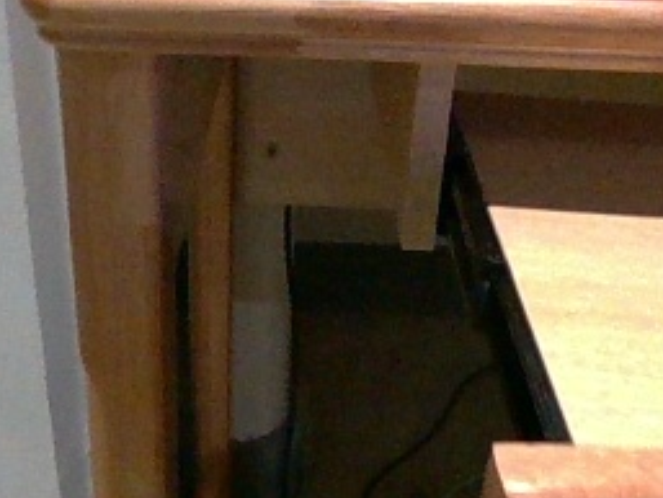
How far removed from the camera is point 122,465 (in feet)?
1.499

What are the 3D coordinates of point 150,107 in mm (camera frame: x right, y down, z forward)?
(-67, -52, 381)

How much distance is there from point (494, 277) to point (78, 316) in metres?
0.175

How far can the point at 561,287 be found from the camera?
12.97 inches

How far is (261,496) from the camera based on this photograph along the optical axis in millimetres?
1127

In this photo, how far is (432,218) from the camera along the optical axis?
1.324 feet

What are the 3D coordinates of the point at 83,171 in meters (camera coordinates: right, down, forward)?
(-0.094, -0.029, 0.388)

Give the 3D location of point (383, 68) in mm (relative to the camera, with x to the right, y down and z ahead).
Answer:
(19, -68, 398)

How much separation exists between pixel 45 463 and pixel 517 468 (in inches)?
26.14

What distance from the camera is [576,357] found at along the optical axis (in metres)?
0.292

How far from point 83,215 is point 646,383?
220mm

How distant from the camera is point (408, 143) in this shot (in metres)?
0.394

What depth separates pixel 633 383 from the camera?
0.925 ft

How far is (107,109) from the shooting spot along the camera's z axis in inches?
14.88

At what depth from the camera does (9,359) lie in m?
0.759

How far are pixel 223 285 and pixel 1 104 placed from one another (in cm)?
31.2

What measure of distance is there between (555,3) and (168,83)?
14.7cm
